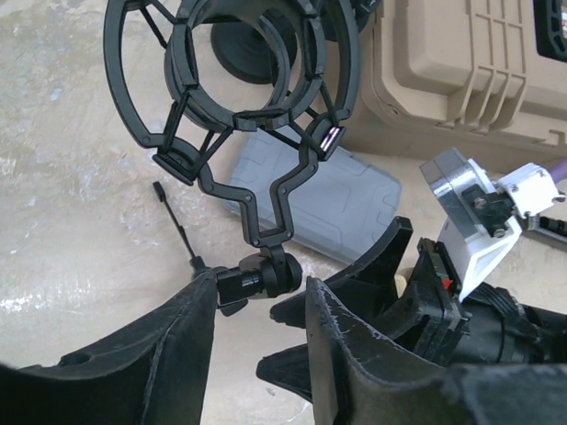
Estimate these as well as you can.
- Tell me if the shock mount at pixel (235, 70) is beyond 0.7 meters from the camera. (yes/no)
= no
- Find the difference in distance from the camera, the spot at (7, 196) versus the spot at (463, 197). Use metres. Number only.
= 0.191
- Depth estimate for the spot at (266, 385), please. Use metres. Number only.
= 0.438
